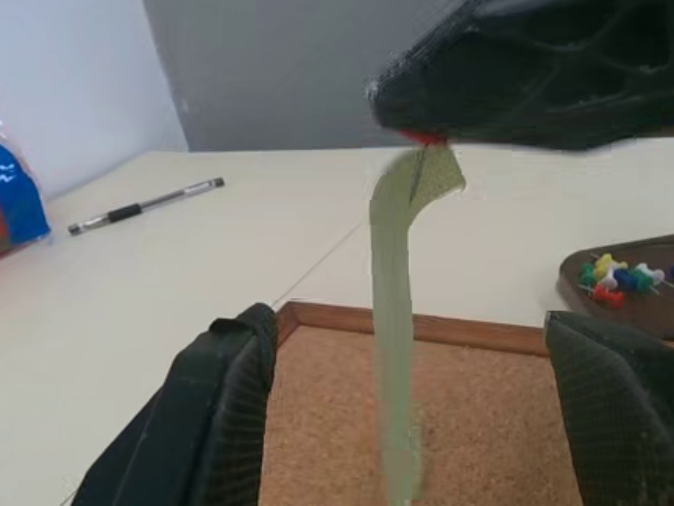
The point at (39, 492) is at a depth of 25.5 cm.
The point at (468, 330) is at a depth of 27.9 cm.
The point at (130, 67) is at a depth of 77.5 cm.
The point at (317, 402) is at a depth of 26.0 cm.
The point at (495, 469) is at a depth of 20.5 cm.
